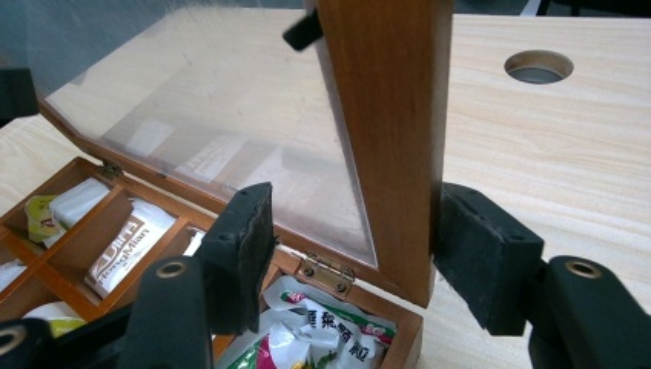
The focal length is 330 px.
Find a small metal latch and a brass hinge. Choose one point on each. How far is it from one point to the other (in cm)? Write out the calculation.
Small metal latch: pixel (321, 271), depth ≈ 14.3 cm
Brass hinge: pixel (109, 169), depth ≈ 22.4 cm
Offset across the image ≈ 15.2 cm
Depth offset = 22.4 - 14.3 = 8.1 cm
Distance = √(offset across the image² + depth offset²) = √(15.2² + 8.1²) = 17.2 cm
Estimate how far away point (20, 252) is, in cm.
19.0
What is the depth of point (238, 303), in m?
0.07
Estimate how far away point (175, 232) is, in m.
0.17
